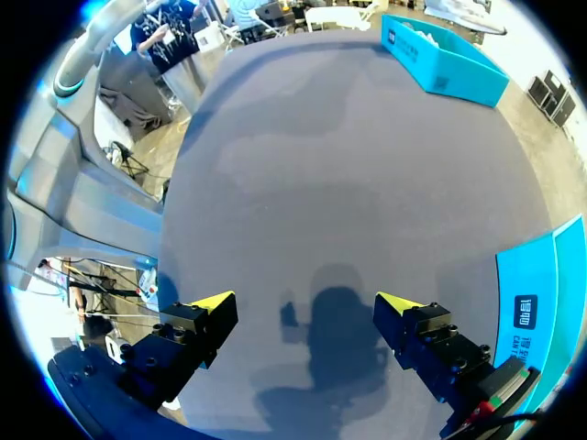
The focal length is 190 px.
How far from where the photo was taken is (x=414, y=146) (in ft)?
0.956

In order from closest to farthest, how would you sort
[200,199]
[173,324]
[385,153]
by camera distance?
[173,324]
[385,153]
[200,199]

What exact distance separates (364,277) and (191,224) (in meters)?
0.312

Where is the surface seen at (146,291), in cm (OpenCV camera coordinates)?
(-84.1, 35.0, 70.8)

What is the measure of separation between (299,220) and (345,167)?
11.5 centimetres

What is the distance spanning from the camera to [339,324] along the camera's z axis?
23.5 cm

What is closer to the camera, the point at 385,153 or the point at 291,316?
the point at 291,316

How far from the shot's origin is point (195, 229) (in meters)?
0.312

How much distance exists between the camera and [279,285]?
0.862 feet

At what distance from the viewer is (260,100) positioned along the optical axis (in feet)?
1.273

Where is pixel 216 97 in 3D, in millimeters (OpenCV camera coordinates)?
(-265, -380, 435)

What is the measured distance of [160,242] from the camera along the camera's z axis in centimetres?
32.0

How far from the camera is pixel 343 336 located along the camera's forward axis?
0.229 m

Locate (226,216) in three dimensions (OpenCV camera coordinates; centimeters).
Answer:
(-13.6, -1.5, 30.8)

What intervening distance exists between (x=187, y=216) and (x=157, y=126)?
2.647m

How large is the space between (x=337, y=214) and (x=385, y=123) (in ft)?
0.709

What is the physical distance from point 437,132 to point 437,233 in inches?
8.55

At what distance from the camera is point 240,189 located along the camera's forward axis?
1.046 feet

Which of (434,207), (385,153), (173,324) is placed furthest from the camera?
(385,153)

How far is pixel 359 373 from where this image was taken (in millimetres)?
208

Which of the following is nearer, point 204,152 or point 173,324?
point 173,324

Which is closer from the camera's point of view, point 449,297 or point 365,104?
point 449,297

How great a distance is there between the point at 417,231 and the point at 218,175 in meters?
0.361
